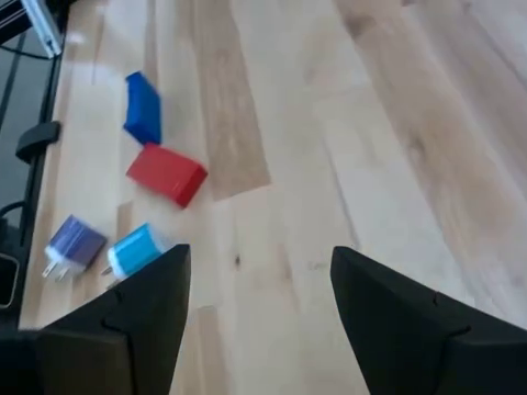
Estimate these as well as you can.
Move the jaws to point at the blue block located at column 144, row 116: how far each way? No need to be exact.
Needs 82 millimetres left and 15 millimetres up to point at the blue block located at column 144, row 116.

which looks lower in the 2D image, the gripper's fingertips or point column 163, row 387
In the 2D image, point column 163, row 387 appears lower than the gripper's fingertips.

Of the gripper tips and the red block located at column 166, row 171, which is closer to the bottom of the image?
The gripper tips are closer to the bottom edge than the red block located at column 166, row 171.

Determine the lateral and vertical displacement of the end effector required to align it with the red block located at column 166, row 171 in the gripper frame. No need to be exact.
The sideways and vertical offset from the gripper's axis to the red block located at column 166, row 171 is 60 millimetres left and 22 millimetres down.

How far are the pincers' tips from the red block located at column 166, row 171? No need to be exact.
About 184 millimetres from the red block located at column 166, row 171.

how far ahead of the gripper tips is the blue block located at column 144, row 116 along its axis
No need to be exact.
Estimated 211 millimetres.

